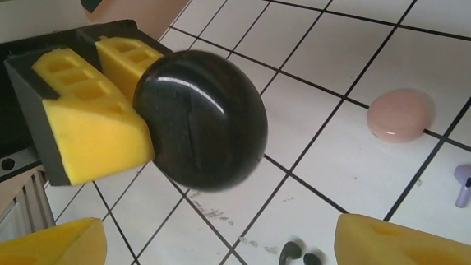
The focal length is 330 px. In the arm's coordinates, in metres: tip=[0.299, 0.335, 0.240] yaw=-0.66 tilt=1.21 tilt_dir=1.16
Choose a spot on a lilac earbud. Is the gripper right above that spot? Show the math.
Lilac earbud: pixel (464, 172)
Where the gripper would land: below the picture
Offset right in the picture: about 0.088 m
Offset up in the picture: about 0.090 m
Picture right, in the arm's axes = (cos(yaw), sin(yaw)) = (cos(-0.66), sin(-0.66)) = (0.790, -0.613)
Picture up, in the arm's axes = (-sin(yaw), cos(yaw)) = (0.613, 0.790)
Move = offset right * picture right + offset up * picture up = 0.088 * (0.790, -0.613) + 0.090 * (0.613, 0.790) = (0.125, 0.017) m
Target = tip + move = (0.299, 0.335) + (0.125, 0.017) = (0.424, 0.352) m
Distance to move = sqrt(0.125^2 + 0.017^2) = 0.126 m
Lined up (within 0.02 m)? 0.126 >= 0.02, so no
